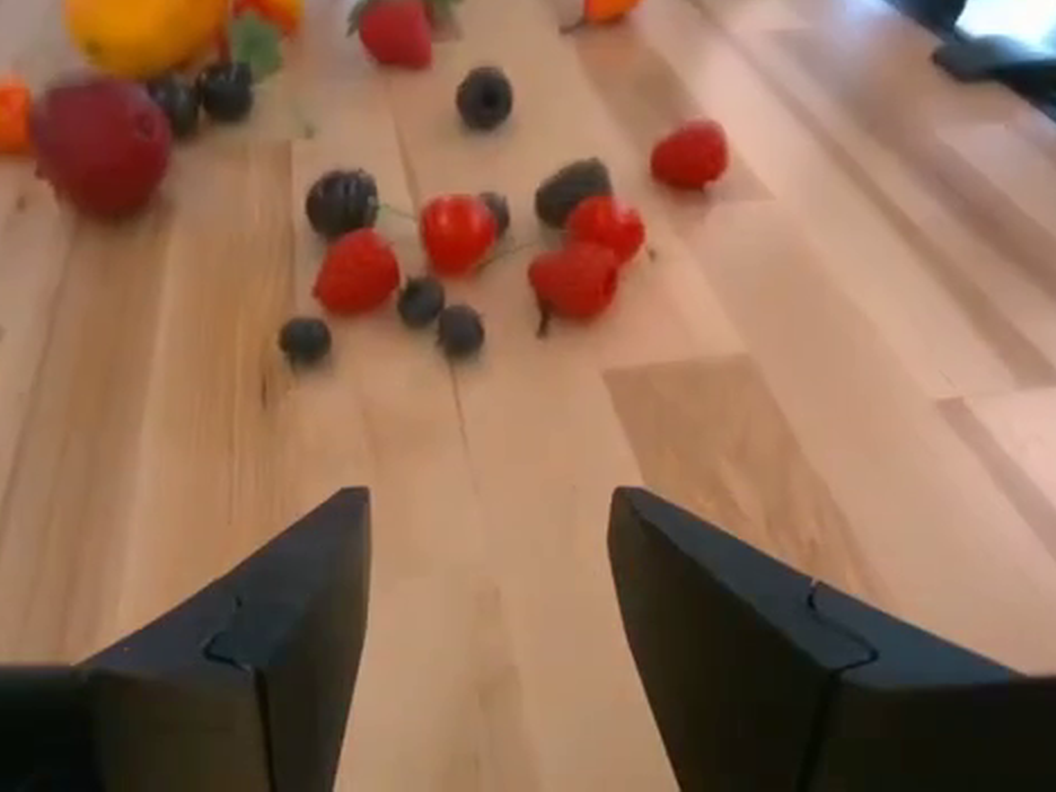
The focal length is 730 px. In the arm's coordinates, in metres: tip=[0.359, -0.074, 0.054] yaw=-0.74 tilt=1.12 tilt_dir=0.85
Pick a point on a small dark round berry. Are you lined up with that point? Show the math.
Small dark round berry: pixel (423, 294)
Spot straight below the gripper: (493, 689)
Gap right in the image: about -0.017 m
Gap up in the image: about 0.112 m
Image right, in the arm's axes = (cos(yaw), sin(yaw)) = (cos(-0.74), sin(-0.74)) = (0.738, -0.674)
Image up, in the arm's axes = (-sin(yaw), cos(yaw)) = (0.674, 0.738)
Move = gap right * image right + gap up * image up = -0.017 * (0.738, -0.674) + 0.112 * (0.674, 0.738) = (0.063, 0.094) m
Goal = tip + move = (0.359, -0.074) + (0.063, 0.094) = (0.422, 0.020) m
Distance to move = sqrt(0.063^2 + 0.094^2) = 0.113 m
Lined up (within 0.02 m)? 0.113 >= 0.02, so no
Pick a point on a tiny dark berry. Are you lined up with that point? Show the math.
Tiny dark berry: pixel (229, 82)
Spot straight below the gripper: (493, 689)
Gap right in the image: about -0.098 m
Gap up in the image: about 0.236 m
Image right, in the arm's axes = (cos(yaw), sin(yaw)) = (cos(-0.74), sin(-0.74)) = (0.738, -0.674)
Image up, in the arm's axes = (-sin(yaw), cos(yaw)) = (0.674, 0.738)
Move = gap right * image right + gap up * image up = -0.098 * (0.738, -0.674) + 0.236 * (0.674, 0.738) = (0.087, 0.240) m
Goal = tip + move = (0.359, -0.074) + (0.087, 0.240) = (0.446, 0.166) m
Distance to move = sqrt(0.087^2 + 0.240^2) = 0.255 m
Lined up (within 0.02 m)? 0.255 >= 0.02, so no
